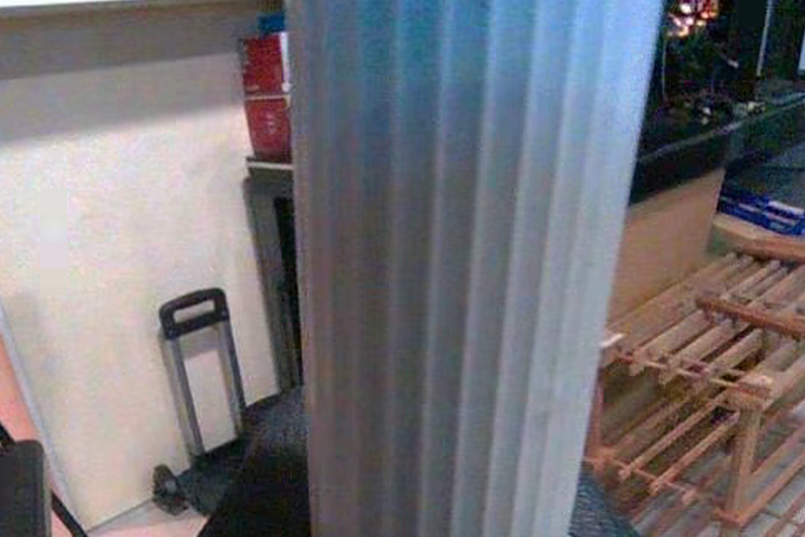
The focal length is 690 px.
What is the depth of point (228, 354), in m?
1.464
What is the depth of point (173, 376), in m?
1.437
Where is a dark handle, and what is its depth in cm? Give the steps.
Location: (173, 326)
Edge pixels: (162, 323), (225, 300)
Size in pixels = √((225 − 162)² + (323 − 300)²) = 67 px
True size ≈ 13.9 cm
Distance from the camera = focal length × true size ÷ size in pixels = 690 × 13.9 ÷ 67 = 143.1 cm
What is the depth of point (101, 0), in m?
0.994
